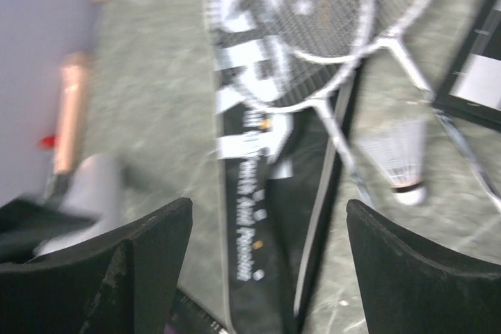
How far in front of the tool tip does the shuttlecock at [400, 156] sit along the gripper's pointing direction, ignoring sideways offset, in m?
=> 0.104m
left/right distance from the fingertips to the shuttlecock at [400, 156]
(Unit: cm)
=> Right 11.7cm
